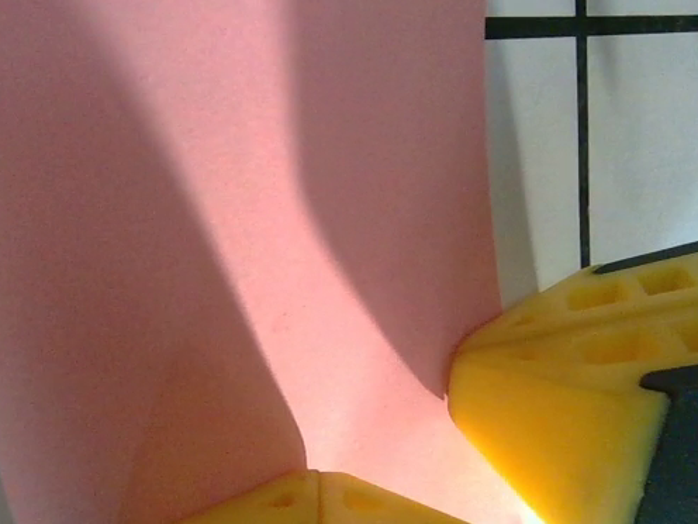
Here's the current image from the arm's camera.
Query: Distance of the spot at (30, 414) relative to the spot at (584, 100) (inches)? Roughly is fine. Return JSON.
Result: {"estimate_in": 5}
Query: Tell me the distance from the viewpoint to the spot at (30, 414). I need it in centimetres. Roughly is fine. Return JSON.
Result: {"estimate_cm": 7}
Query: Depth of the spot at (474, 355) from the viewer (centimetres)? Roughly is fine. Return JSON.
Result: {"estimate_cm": 10}
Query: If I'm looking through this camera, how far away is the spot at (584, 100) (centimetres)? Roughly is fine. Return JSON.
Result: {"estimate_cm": 13}
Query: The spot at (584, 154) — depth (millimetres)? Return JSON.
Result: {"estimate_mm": 131}
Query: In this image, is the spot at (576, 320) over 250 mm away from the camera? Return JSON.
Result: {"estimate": false}
